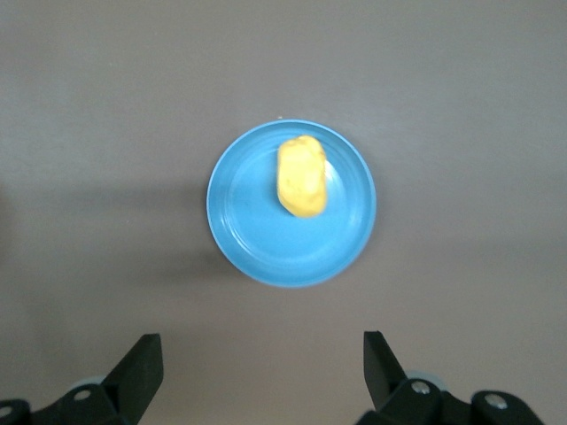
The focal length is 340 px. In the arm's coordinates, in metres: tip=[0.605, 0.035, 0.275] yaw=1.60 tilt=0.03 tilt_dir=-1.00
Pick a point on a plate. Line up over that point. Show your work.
Plate: at (280, 248)
Where the gripper would land: (279, 235)
Gap right in the image: about 0.001 m
Gap up in the image: about -0.017 m
Image right, in the arm's axes = (cos(yaw), sin(yaw)) = (cos(1.60), sin(1.60)) = (-0.029, 1.000)
Image up, in the arm's axes = (-sin(yaw), cos(yaw)) = (-1.000, -0.029)
Move = gap right * image right + gap up * image up = 0.001 * (-0.029, 1.000) + (-0.017) * (-1.000, -0.029) = (0.017, 0.001) m
New position = tip + move = (0.605, 0.035) + (0.017, 0.001) = (0.622, 0.036) m
Length of the move = sqrt(0.017^2 + 0.001^2) = 0.017 m
Lined up before the move (within 0.02 m)? 0.017 < 0.02, so yes
